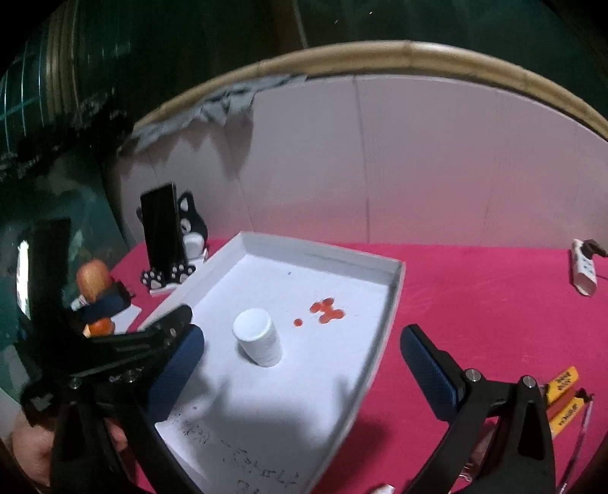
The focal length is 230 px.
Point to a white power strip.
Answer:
(583, 272)

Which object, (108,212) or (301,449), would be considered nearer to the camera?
(301,449)

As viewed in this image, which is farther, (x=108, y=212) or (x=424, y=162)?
(x=108, y=212)

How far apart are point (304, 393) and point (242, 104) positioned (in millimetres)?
350

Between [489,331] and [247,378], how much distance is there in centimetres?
27.0

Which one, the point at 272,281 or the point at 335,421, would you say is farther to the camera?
the point at 272,281

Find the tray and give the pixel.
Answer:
[395, 289]

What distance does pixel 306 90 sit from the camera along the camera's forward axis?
0.249m

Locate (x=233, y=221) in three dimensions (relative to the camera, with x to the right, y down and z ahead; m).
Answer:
(-0.122, -0.063, 0.410)

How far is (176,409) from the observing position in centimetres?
18.2

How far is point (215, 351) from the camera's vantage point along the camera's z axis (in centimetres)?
24.1

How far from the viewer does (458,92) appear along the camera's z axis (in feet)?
0.620

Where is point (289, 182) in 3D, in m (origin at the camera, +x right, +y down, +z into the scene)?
(-0.017, -0.110, 0.336)

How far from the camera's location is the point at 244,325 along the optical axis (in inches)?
7.60

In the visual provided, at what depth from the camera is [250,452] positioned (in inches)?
5.78

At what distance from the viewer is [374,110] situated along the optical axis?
24.3 centimetres

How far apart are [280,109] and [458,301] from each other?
339mm

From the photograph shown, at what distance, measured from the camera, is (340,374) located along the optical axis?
0.201 metres

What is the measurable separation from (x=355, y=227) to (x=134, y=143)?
18.12 inches
